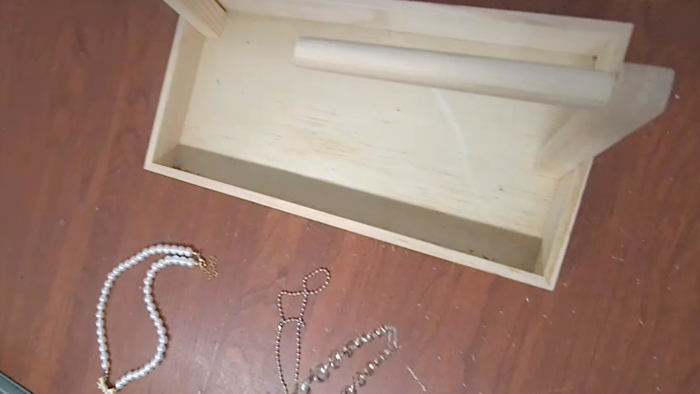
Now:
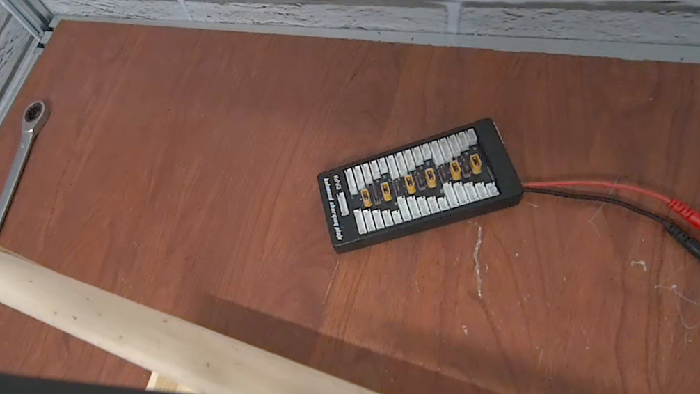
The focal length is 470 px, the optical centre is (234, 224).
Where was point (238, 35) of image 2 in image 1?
out of view
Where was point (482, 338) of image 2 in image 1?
out of view
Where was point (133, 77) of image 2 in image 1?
out of view
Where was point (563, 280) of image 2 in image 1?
out of view
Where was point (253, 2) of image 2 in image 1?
out of view
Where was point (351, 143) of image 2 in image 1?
out of view
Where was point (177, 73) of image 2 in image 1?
out of view
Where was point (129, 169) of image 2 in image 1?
out of view
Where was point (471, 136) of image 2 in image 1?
out of view
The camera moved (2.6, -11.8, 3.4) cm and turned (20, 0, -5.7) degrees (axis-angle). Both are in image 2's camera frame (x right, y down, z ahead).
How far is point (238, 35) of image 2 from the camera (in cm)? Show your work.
Same point in image 1: out of view, so can't triangulate
Depth by eye ≈ 52.7 cm
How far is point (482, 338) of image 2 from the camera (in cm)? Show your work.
Same point in image 1: out of view, so can't triangulate
Depth by eye ≈ 33.2 cm
